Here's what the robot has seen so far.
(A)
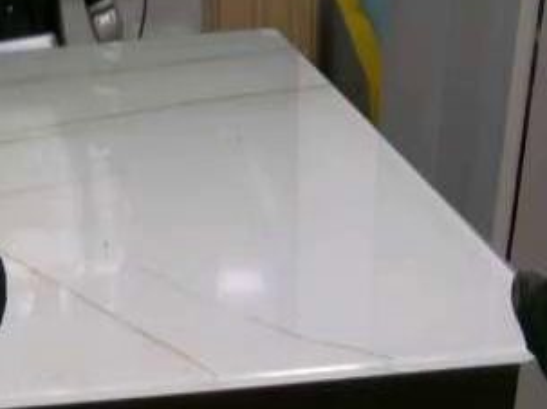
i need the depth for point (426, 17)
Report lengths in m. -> Roughly 1.47 meters
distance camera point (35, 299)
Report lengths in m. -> Roughly 0.27 meters
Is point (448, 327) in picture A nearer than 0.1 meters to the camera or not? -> Nope
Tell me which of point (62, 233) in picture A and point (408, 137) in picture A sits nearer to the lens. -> Point (62, 233) in picture A
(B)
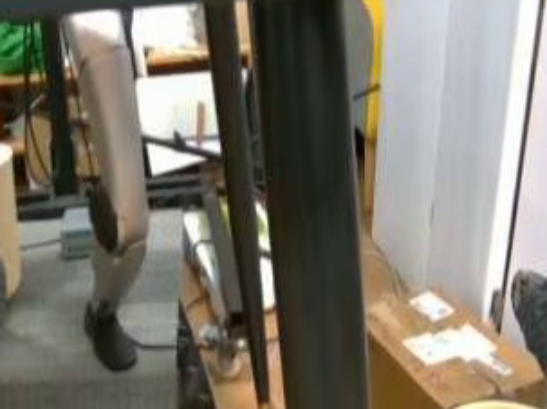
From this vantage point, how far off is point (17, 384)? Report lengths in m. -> Roughly 1.09 meters
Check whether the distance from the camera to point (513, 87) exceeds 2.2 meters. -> Nope
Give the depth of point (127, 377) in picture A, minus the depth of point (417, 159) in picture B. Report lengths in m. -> -1.31 meters
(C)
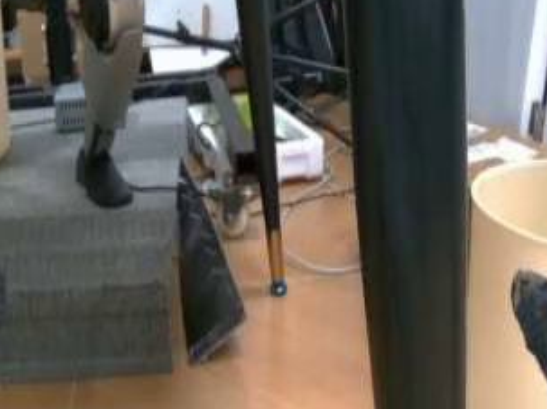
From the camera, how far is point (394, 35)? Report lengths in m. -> Roughly 0.25 meters
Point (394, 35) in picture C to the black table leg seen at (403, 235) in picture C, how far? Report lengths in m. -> Roughly 0.06 meters
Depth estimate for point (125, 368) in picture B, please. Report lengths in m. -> Roughly 1.14 meters
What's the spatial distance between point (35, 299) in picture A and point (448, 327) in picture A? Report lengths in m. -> Roughly 0.19 meters
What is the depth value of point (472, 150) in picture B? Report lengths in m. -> Roughly 1.20 meters
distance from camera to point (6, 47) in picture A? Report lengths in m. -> Roughly 0.95 meters
